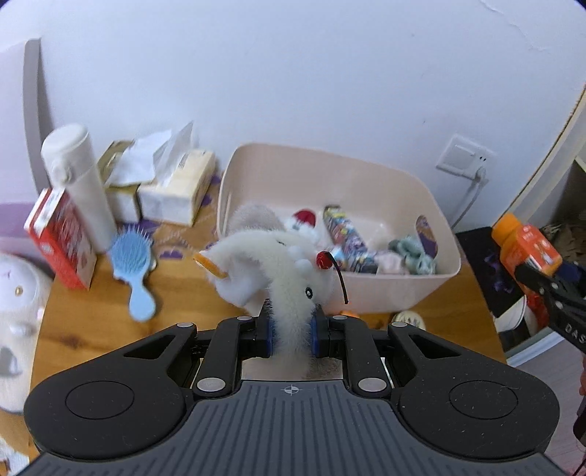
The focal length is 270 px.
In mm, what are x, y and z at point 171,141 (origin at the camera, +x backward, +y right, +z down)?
(-328, -162, -134)

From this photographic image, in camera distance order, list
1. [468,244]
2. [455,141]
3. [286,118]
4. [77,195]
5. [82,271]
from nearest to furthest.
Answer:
[77,195] < [82,271] < [286,118] < [455,141] < [468,244]

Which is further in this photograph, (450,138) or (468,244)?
(468,244)

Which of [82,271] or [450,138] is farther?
[450,138]

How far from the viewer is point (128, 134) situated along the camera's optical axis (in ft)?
1.27

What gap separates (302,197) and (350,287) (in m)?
0.21

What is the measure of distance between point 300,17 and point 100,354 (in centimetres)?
50.5

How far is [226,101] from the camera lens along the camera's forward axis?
0.38m

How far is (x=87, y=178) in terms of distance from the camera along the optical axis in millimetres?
240

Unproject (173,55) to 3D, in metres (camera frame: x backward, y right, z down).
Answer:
(-0.302, -0.172, -0.270)

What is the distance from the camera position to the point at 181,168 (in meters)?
0.36

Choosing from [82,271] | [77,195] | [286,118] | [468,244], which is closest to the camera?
[77,195]

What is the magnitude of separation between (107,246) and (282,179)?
277 mm

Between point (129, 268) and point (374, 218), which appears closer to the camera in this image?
point (129, 268)

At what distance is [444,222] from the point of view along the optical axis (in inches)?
13.35

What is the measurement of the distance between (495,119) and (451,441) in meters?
0.64

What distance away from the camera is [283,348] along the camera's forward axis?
119 mm

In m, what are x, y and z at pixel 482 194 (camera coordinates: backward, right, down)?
(-0.600, 0.519, -0.124)

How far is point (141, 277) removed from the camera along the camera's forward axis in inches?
11.75

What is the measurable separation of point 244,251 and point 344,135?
0.38 metres

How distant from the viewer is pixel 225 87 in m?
0.36

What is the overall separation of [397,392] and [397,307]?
0.31 m

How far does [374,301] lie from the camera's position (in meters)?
0.31
